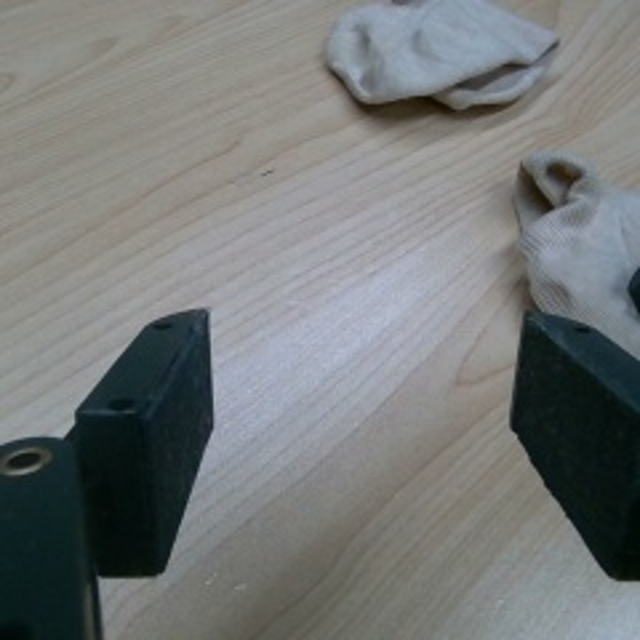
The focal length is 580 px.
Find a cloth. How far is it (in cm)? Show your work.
Pixel: (449, 49)
Opposite edges: (329, 54), (545, 54)
Apparent span = 545 − 329 = 216 px
Real span ≈ 9.8 cm
Distance = focal length × real span / apparent span = 580 × 9.8 / 216 = 26.3 cm
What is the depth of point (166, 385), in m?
0.08
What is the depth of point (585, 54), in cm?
29.7
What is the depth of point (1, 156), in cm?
21.6
